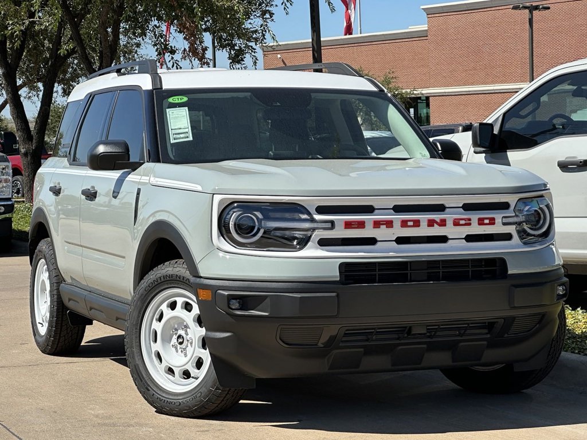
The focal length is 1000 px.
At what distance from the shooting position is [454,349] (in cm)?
498

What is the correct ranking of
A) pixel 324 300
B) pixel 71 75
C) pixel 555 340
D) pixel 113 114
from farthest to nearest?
pixel 71 75, pixel 113 114, pixel 555 340, pixel 324 300

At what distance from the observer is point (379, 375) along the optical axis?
6.57m

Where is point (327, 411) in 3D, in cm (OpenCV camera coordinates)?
(18, 105, 551)

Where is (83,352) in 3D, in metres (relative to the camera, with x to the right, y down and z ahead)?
(-1.57, 0.99, 7.49)

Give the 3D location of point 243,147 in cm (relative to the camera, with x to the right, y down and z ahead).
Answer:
(-29, -43, 595)

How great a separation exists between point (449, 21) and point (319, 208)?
57.2m

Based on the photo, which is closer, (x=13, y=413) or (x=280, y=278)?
(x=280, y=278)

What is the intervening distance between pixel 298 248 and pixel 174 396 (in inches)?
44.3

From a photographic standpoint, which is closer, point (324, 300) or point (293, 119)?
point (324, 300)

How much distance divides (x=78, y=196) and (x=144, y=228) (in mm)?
1340

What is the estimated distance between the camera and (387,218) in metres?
4.80

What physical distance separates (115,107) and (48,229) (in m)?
1.25

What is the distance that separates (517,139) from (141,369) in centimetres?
433

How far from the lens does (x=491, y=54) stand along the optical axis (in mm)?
58281

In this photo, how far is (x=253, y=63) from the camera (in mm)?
19094

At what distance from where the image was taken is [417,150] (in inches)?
251

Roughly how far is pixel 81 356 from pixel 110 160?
6.80 feet

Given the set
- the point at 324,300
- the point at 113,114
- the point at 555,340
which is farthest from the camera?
the point at 113,114

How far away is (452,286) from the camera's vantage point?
4.81 metres

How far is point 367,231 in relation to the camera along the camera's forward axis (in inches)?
187

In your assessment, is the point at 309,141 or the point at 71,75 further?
the point at 71,75

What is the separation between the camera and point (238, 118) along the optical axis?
20.0 feet
